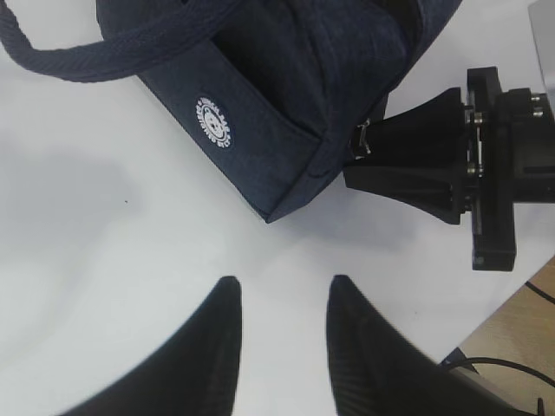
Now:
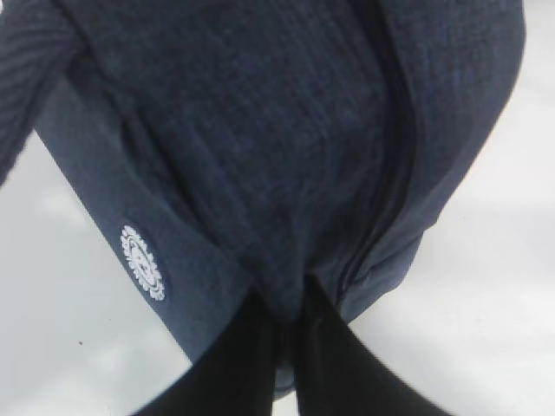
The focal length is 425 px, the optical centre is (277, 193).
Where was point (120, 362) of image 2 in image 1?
[150, 219]
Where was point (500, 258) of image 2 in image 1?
hidden
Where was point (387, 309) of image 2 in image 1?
[352, 217]
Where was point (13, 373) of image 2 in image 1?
[65, 213]
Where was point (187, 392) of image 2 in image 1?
on the gripper
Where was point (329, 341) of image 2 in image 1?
on the gripper
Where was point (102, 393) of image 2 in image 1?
[134, 238]
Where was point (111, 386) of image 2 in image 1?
[141, 234]
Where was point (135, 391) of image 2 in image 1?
[159, 240]
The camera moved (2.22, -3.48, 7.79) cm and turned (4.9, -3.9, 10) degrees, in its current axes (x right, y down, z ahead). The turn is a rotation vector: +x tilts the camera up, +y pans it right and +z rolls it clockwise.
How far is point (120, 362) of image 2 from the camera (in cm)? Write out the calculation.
Same point in image 1: (150, 219)
Lens distortion: small
Corrected for the turn = (150, 219) rotated by (-4.9, 3.9, -10) degrees = (189, 274)
Shift in y = 274 - 362 = -88 px
Pixels from centre = 274 - 193 = 81 px
Depth = (focal length * move down - pixels from centre * move ahead) / shift = (425 * (-3.48) - 81 * 7.79) / (-88) = (-1479 - 630.99) / (-88) = -2109.99 / (-88) = 24.0 cm
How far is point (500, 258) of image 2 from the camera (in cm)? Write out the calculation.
Same point in image 1: hidden, so can't triangulate
Depth by eye ~ 27.1 cm
